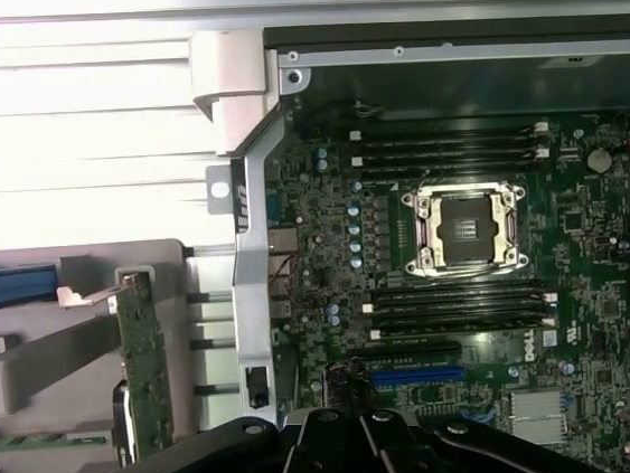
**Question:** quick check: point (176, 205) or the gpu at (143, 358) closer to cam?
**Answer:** the gpu at (143, 358)

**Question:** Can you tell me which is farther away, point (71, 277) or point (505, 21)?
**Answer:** point (71, 277)

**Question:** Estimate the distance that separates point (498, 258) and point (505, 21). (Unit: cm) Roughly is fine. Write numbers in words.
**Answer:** twenty centimetres

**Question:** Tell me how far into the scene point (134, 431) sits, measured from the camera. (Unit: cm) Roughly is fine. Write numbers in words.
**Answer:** twenty-nine centimetres

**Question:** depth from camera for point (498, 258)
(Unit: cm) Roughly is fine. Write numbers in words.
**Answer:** thirty-five centimetres

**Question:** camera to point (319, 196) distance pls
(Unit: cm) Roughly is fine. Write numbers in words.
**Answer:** thirty-six centimetres

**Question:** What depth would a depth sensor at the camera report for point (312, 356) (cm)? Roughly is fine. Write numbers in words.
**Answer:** thirty-six centimetres

